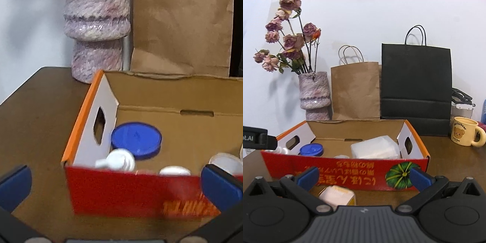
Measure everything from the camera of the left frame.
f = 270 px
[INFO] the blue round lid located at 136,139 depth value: 34.5 cm
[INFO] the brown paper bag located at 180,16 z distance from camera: 47.5 cm
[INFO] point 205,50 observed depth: 48.8 cm
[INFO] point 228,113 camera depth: 43.0 cm
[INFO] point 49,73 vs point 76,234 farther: point 49,73
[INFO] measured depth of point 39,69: 65.7 cm
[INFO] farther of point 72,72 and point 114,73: point 72,72
